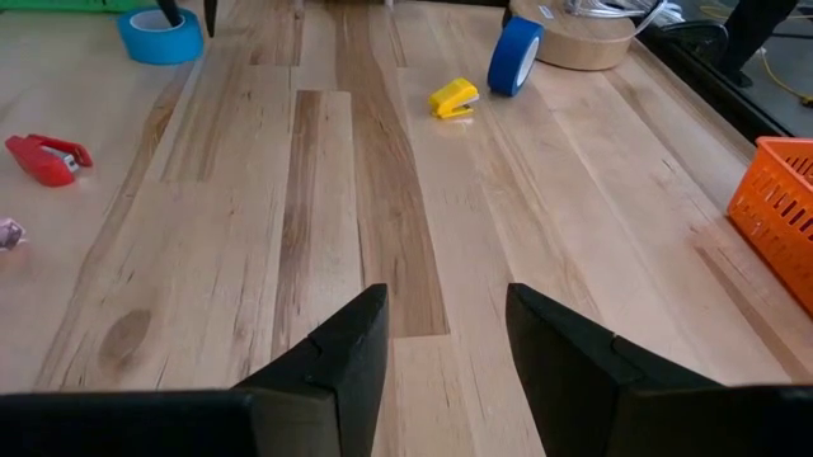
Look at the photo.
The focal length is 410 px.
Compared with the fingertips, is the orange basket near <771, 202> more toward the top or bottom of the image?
Top
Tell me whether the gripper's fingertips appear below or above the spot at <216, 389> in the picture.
Above
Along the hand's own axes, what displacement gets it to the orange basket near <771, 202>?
Right by 221 mm, down by 21 mm, forward by 160 mm
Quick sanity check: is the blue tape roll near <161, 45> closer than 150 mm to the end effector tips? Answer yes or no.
No
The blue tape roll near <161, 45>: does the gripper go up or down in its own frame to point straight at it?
Up
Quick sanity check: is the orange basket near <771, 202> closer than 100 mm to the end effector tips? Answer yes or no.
No
